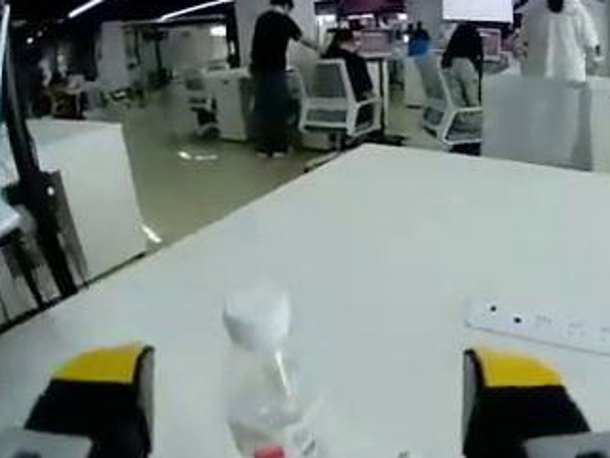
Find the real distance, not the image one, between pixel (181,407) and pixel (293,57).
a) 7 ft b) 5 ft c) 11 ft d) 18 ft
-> c) 11 ft
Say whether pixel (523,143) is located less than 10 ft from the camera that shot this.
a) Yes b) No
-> a) Yes
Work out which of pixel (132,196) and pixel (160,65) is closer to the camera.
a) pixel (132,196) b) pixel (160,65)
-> a) pixel (132,196)
